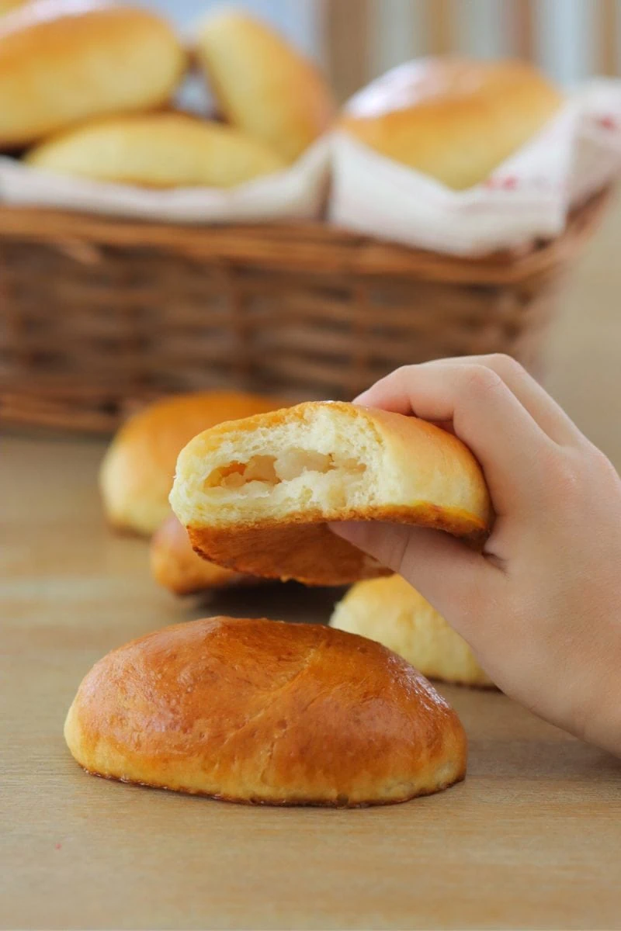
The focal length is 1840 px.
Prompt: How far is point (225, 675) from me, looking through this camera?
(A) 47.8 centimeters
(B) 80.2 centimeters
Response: A

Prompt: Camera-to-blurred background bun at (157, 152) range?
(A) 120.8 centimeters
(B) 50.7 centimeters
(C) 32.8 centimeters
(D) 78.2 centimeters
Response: D

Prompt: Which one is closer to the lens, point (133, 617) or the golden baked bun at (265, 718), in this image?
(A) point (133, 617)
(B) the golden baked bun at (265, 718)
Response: B

